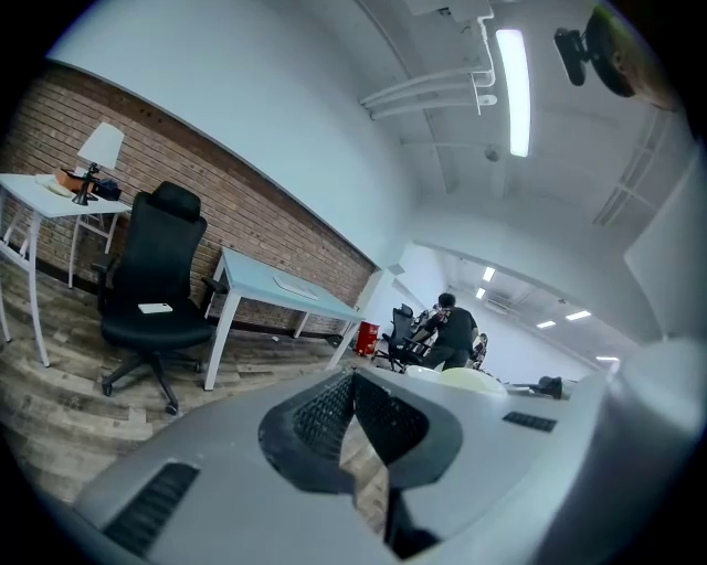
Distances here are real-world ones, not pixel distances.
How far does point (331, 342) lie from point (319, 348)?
40.3 centimetres

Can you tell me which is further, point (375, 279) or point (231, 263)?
point (375, 279)

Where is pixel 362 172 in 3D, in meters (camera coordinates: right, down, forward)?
(0.117, -1.363, 1.826)

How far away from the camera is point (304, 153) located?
4.229 feet

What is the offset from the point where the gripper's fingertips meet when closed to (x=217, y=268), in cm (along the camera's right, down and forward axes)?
(-115.9, -17.8, 107.0)

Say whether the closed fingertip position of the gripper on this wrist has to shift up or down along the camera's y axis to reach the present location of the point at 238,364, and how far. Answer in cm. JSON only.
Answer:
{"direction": "down", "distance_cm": 62.7}

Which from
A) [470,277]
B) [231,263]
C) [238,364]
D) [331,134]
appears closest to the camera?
[231,263]

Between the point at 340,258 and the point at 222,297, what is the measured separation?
1.506 m

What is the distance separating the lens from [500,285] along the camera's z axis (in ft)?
14.567

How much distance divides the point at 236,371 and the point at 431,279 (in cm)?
521.2

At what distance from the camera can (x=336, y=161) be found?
1.535 meters

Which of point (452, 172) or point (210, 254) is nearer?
point (210, 254)

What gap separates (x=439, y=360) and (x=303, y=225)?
2.036 meters

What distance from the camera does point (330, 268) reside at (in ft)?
7.330

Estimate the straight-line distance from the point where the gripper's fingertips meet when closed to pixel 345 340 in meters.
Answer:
1.653

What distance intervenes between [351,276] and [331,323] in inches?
33.28

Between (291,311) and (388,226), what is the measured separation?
1924mm

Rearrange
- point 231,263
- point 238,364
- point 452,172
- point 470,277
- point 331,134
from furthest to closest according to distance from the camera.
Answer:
point 470,277
point 452,172
point 331,134
point 238,364
point 231,263

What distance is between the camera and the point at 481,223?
7.312 feet

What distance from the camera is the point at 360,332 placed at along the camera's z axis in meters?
2.850

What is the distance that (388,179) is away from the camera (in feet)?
7.111

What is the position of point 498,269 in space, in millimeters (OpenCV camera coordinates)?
(2214, -207, 2066)

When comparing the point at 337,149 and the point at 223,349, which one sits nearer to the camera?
the point at 223,349

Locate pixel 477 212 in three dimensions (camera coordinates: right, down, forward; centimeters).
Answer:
(208.8, -119.5, 229.6)

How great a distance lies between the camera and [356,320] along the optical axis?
1594 mm

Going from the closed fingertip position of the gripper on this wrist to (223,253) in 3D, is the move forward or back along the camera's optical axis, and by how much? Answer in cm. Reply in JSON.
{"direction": "forward", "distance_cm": 94.5}

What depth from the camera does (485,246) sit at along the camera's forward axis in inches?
83.41
